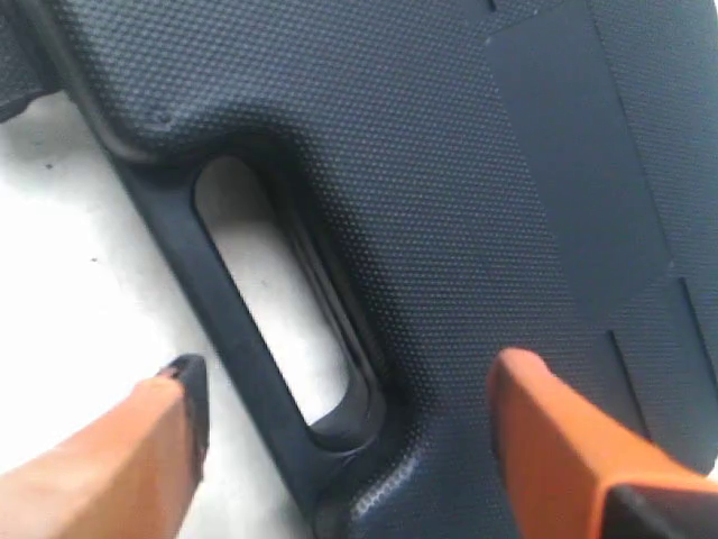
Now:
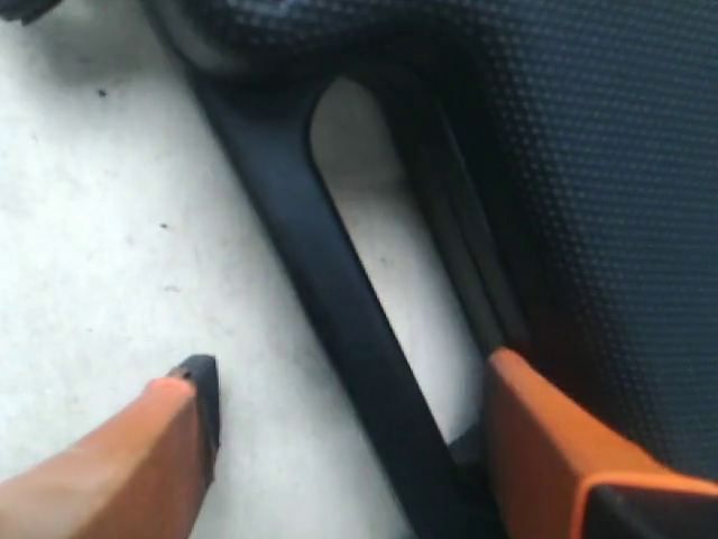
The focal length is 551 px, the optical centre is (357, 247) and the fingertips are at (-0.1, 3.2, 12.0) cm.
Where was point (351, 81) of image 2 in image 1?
[225, 156]
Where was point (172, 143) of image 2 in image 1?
[99, 199]
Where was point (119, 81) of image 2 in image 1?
[62, 157]
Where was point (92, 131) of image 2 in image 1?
[42, 193]
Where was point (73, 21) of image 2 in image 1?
[30, 118]
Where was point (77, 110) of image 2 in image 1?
[31, 179]
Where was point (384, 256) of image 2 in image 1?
[264, 279]
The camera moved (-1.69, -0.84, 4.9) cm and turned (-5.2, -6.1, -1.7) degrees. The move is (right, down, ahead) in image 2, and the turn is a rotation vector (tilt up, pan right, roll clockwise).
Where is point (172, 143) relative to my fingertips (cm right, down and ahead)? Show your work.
Match in image 1: (99, 199)
Lens distortion: small
Corrected for the turn = (99, 199) rotated by (5.2, 6.1, 1.7) degrees = (167, 145)
Shift in x = 167 - 172 = -5 px, too small to triangulate
Depth ≈ 11.2 cm
Right of the camera = (x - centre x) · depth / focal length = (172 - 357) · 11.2 / 551 = -3.8 cm
Down from the camera = (y - centre y) · depth / focal length = (143 - 247) · 11.2 / 551 = -2.1 cm
Offset = (right, down, depth) - fingertips = (-3.8, -2.1, 11.2) - (-0.1, 3.2, 12.0) = (-3.7, -5.3, -0.8) cm
Is that point where the fingertips would close? no
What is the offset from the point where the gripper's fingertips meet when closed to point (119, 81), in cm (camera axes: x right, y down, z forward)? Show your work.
Match in image 1: (62, 157)
Lens distortion: small
Corrected for the turn = (62, 157) rotated by (5.2, 6.1, 1.7) degrees = (132, 103)
Shift in y = 103 - 81 = 22 px
Pixels from centre = 103 - 247 = -144 px
Depth = (focal length · move down - pixels from centre · move ahead) / shift = (551 · (-0.84) - (-144) · 4.9) / 22 = (-462.84 - (-705.6)) / 22 = 242.76 / 22 = 11.0 cm
Right of the camera = (x - centre x) · depth / focal length = (119 - 357) · 11.0 / 551 = -4.8 cm
Down from the camera = (y - centre y) · depth / focal length = (81 - 247) · 11.0 / 551 = -3.3 cm
Offset = (right, down, depth) - fingertips = (-4.8, -3.3, 11.0) - (-0.1, 3.2, 12.0) = (-4.7, -6.5, -1.0) cm
Is that point where the fingertips would close? no
